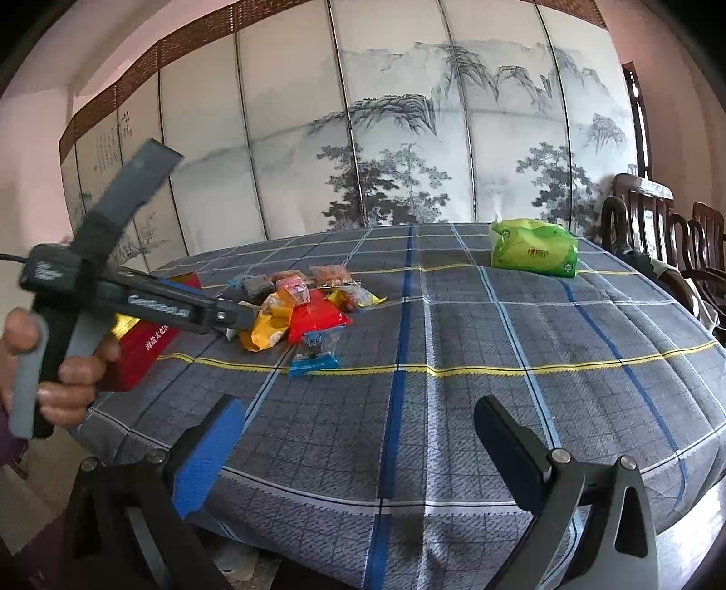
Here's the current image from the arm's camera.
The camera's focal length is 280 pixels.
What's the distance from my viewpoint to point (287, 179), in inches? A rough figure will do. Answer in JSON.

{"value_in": 43}

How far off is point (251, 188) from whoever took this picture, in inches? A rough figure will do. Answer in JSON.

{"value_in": 45}

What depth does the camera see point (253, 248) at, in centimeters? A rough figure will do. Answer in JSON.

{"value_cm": 72}

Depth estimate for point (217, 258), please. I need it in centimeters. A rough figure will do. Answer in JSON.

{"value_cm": 69}

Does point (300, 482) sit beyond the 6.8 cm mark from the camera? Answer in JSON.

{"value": true}

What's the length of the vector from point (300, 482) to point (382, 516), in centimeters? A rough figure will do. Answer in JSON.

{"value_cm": 5}

